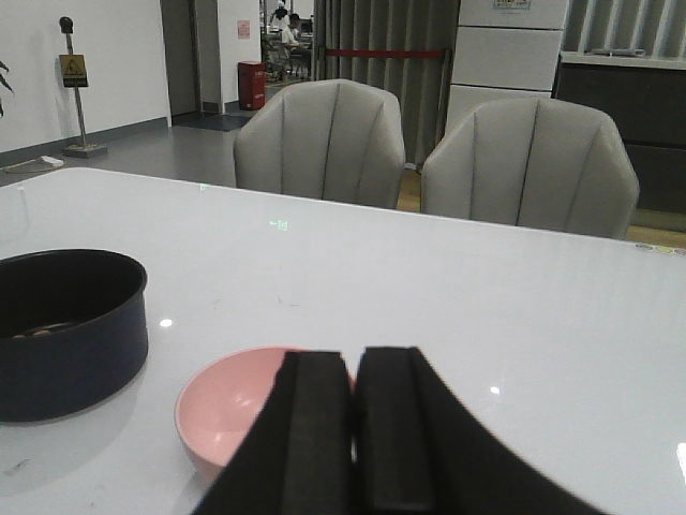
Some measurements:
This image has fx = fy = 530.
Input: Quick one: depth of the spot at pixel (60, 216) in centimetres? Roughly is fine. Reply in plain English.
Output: I'd estimate 88 cm.
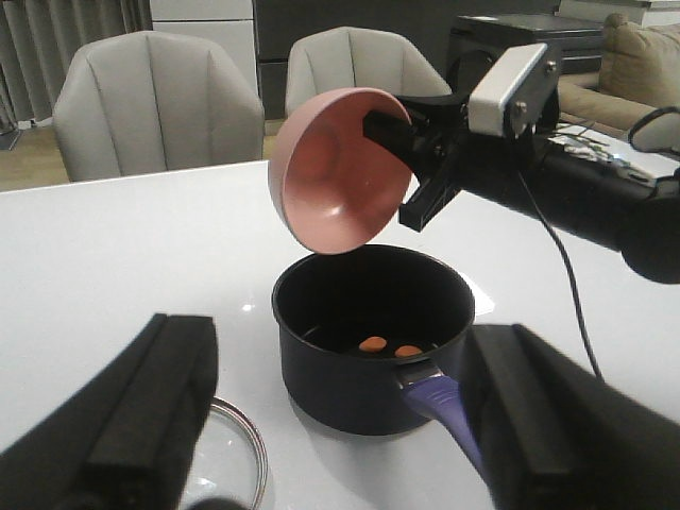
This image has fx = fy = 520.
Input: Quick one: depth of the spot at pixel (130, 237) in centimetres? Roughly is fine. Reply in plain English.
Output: I'd estimate 71 cm.
